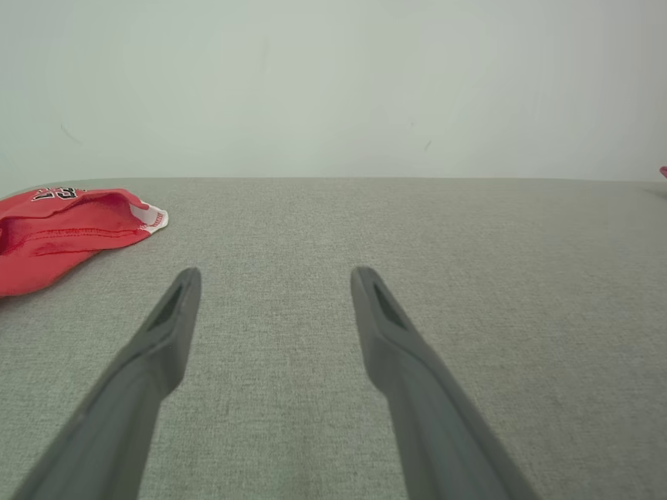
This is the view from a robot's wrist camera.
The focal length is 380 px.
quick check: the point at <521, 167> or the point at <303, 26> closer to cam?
the point at <303, 26>
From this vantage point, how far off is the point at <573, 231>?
about 0.38 m
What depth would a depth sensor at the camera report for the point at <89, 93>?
about 0.52 m
